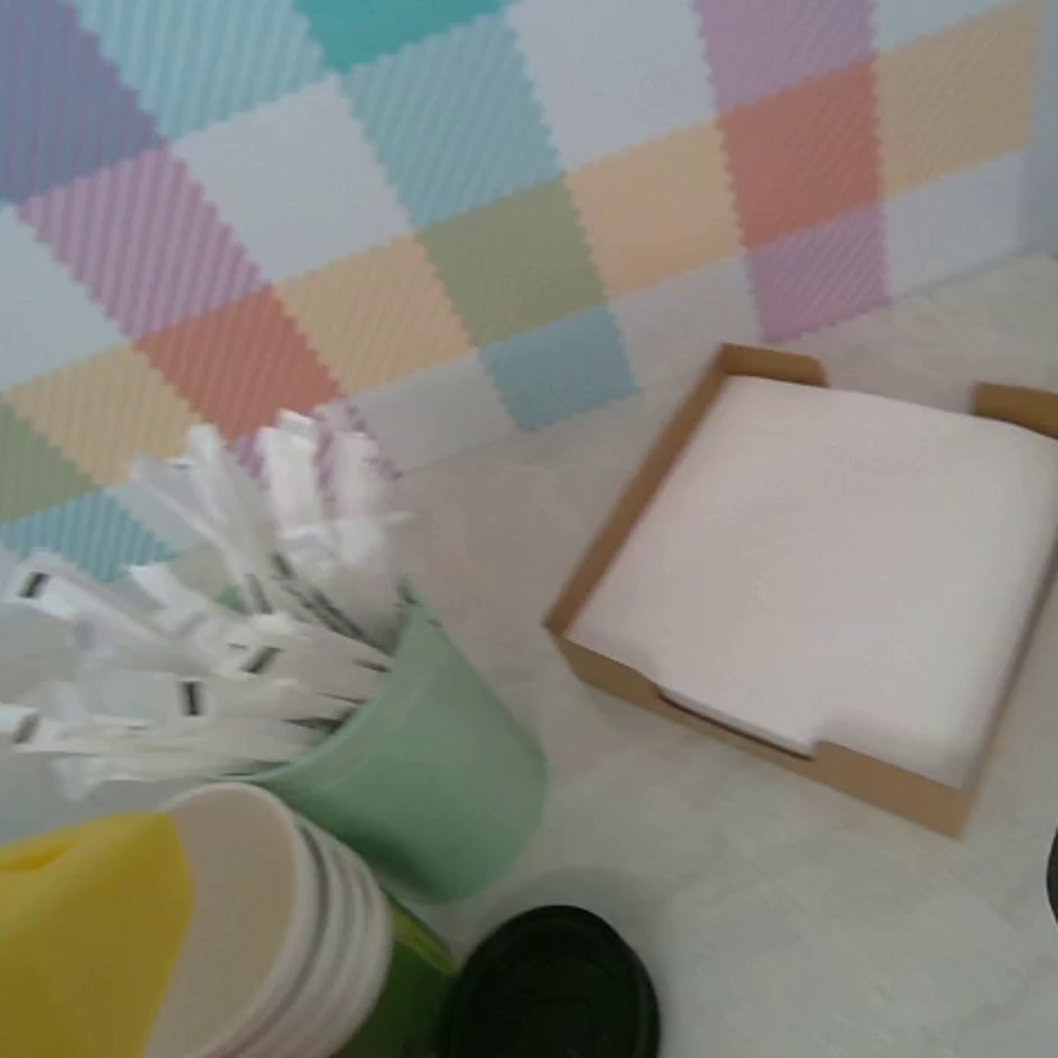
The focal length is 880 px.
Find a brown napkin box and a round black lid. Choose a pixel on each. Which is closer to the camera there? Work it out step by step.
Brown napkin box: pixel (837, 577), depth ≈ 42.2 cm
Round black lid: pixel (557, 996), depth ≈ 36.0 cm
Comparison: 36.0 < 42.2
Closer to the camera: round black lid
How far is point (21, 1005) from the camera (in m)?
0.068
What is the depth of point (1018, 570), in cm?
38.9
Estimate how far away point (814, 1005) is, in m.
0.353
